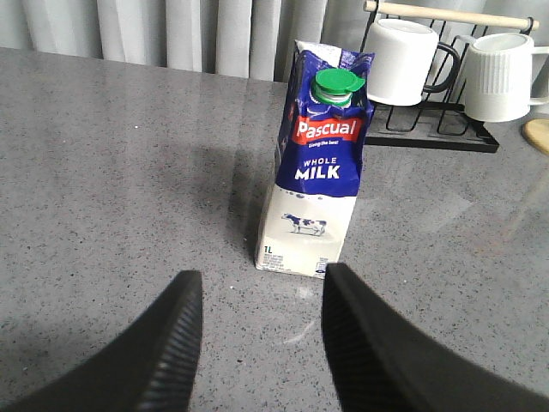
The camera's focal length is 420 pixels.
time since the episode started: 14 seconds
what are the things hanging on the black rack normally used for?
drinking hot drinks
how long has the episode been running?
14 seconds
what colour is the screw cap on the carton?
green
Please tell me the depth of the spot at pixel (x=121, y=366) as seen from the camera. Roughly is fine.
About 3 inches.
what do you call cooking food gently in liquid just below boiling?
simmering
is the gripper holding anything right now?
no, the gripper is open and isn't holding or touching anything.
